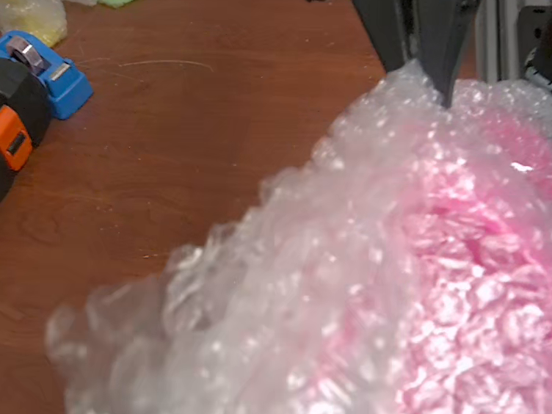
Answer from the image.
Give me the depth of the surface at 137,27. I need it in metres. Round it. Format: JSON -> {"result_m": 0.60}
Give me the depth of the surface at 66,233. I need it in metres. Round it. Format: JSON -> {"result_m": 0.43}
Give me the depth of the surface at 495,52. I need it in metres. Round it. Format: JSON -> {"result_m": 0.54}
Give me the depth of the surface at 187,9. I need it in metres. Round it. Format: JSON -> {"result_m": 0.61}
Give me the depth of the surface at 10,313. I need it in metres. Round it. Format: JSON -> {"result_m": 0.39}
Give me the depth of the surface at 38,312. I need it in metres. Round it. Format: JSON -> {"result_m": 0.39}
